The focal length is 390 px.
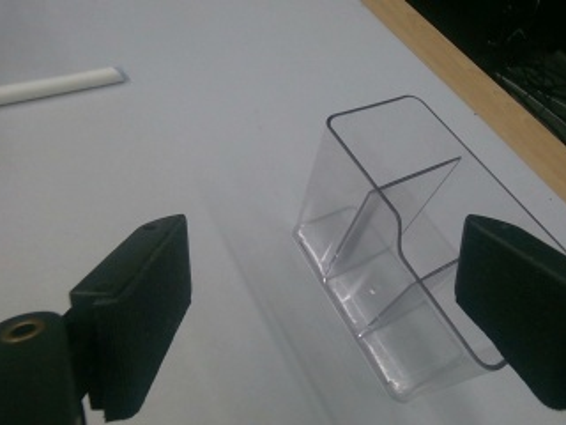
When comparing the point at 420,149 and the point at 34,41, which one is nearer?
the point at 420,149

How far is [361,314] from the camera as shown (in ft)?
0.760

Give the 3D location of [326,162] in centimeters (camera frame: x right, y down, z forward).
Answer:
(2.2, -2.6, 19.8)

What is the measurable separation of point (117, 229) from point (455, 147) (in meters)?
0.206

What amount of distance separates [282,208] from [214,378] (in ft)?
0.399

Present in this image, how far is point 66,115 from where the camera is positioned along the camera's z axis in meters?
0.289

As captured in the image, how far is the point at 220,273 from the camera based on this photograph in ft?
0.792

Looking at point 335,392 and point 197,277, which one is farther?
point 197,277

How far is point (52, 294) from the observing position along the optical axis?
216 mm

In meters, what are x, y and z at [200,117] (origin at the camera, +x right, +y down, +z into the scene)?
(-0.067, -0.077, 0.313)

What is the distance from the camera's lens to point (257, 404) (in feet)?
0.671

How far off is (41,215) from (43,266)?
0.037 m

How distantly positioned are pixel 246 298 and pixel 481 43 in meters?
1.911

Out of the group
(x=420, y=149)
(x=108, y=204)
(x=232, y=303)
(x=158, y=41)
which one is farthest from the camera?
(x=158, y=41)

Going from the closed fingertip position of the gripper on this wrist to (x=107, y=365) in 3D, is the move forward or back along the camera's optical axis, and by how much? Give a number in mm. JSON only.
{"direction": "back", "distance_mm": 49}

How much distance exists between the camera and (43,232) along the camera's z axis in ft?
0.773

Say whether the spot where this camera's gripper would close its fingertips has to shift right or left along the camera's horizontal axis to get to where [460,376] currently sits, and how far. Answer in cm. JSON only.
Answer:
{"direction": "right", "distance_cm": 6.7}

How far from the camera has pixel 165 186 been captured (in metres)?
0.270

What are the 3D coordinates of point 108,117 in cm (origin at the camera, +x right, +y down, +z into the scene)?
(-13.4, -7.3, 29.5)

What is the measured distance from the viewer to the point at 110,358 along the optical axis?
0.063 metres

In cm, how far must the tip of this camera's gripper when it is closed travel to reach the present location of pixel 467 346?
8.7

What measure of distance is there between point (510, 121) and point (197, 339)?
15.18 inches

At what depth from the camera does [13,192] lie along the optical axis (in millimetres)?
247

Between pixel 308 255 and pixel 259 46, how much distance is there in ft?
0.759

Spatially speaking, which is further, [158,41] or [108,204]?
[158,41]

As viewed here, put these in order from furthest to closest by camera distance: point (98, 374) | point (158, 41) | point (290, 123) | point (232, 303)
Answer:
point (158, 41) > point (290, 123) > point (232, 303) > point (98, 374)

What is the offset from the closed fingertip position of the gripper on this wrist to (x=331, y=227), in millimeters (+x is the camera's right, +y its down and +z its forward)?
(19, 2, 108)
